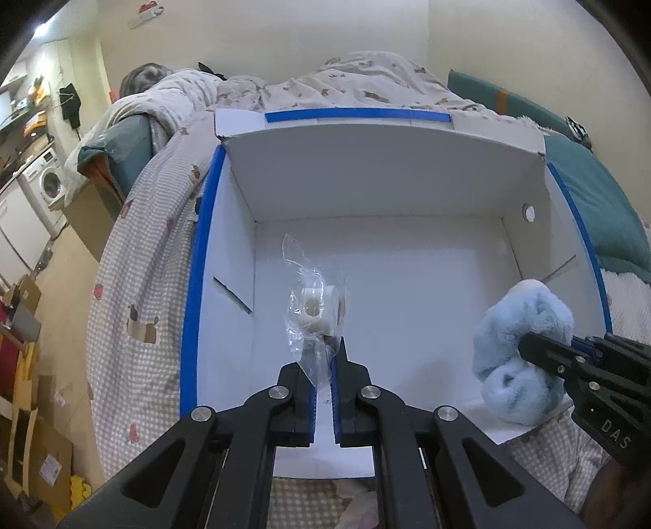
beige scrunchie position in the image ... Can't see any beige scrunchie.
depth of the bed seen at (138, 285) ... 26.7cm.
